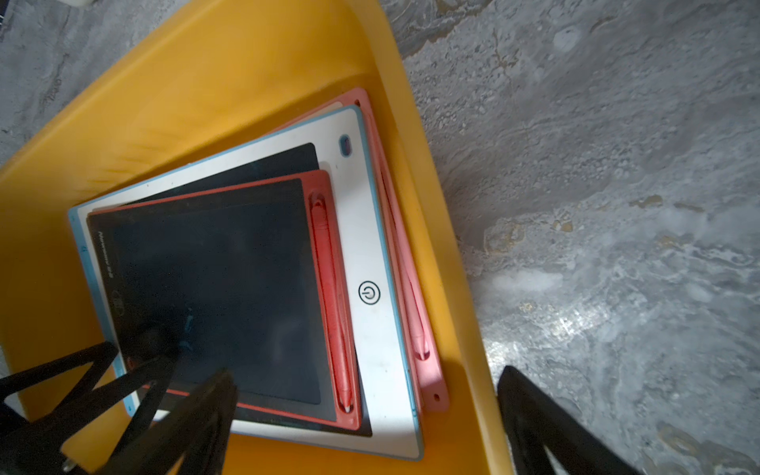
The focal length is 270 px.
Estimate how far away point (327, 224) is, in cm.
13.3
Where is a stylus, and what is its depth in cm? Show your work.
Position in the image: (336, 339)
Endpoints: (316, 199), (346, 412)
Apparent size = sqrt((346 - 316)^2 + (412 - 199)^2) = 215 px
Actual size ≈ 10.7 cm
Depth = focal length * actual size / apparent size = 270 * 10.7 / 215 = 13.4 cm
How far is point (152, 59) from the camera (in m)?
0.127
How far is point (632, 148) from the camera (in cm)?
12.5
